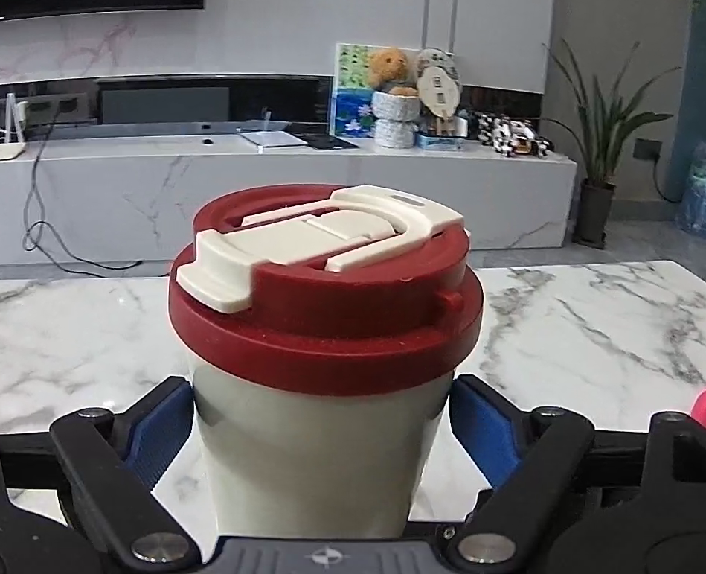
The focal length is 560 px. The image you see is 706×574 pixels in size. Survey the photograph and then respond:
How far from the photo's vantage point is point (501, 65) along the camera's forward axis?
1.641 metres

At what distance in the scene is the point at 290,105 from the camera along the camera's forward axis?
1565 mm

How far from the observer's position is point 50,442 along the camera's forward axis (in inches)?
3.46

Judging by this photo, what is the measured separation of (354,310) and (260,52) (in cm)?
152.2

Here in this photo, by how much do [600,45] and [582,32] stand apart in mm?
96

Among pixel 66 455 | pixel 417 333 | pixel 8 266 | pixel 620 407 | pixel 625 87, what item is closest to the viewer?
pixel 66 455

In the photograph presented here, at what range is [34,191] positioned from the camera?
121.3 cm

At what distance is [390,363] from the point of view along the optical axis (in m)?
0.103

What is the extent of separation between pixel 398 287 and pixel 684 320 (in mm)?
508

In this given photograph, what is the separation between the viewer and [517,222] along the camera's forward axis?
1.608 metres

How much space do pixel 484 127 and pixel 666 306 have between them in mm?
1247

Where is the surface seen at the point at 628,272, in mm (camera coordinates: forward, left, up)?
(588, -318, 13)

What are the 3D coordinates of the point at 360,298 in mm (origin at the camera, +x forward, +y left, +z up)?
(101, -1, -2)

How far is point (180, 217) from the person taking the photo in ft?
4.438

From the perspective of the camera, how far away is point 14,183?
118.6 cm

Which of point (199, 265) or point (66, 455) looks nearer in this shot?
point (66, 455)

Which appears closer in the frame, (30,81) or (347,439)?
(347,439)

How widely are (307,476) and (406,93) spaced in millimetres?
1475

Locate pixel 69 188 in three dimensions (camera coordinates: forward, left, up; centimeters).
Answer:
(123.8, 70.1, 23.7)

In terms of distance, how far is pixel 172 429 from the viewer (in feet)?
0.376

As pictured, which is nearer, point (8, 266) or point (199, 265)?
point (199, 265)

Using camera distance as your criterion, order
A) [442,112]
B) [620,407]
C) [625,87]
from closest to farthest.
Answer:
1. [620,407]
2. [442,112]
3. [625,87]

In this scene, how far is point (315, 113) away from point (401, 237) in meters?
1.559
